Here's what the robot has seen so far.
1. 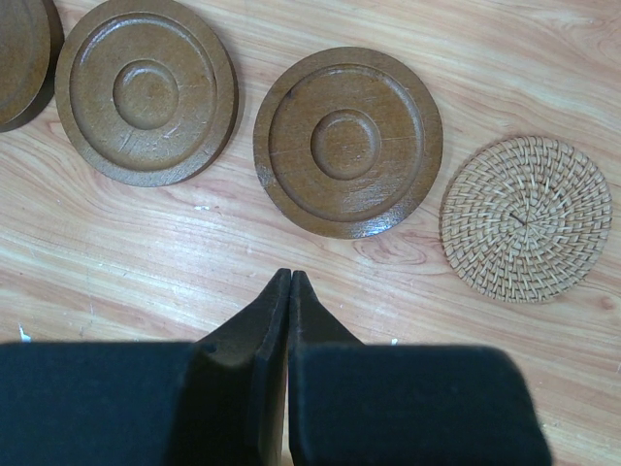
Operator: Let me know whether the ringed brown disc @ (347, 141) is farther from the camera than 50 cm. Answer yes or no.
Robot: No
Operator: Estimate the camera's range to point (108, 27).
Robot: 21.8 cm
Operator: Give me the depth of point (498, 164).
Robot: 21.8 cm
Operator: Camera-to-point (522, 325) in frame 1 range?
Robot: 23.7 cm
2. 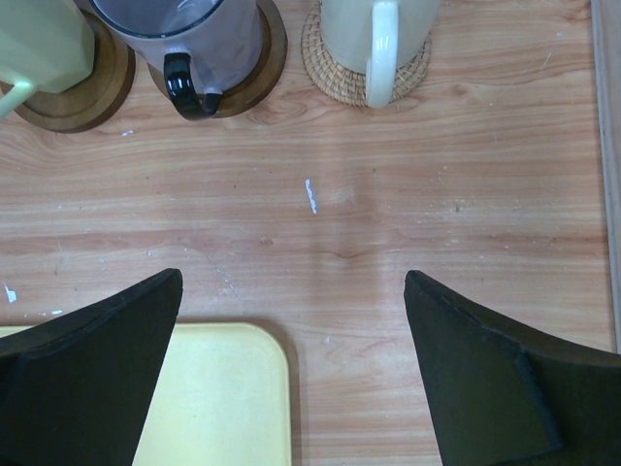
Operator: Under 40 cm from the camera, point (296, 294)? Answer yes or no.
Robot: Yes
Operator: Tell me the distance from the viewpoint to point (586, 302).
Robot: 26.2 cm
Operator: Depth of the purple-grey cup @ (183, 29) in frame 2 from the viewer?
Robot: 20.0 cm
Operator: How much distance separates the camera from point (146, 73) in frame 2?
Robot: 30.2 cm
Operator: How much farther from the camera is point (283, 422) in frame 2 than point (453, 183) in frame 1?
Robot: 4.7 cm
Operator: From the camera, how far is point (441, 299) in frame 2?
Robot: 11.2 cm
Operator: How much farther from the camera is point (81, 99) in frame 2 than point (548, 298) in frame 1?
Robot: 6.5 cm
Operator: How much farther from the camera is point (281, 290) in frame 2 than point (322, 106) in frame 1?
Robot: 6.3 cm
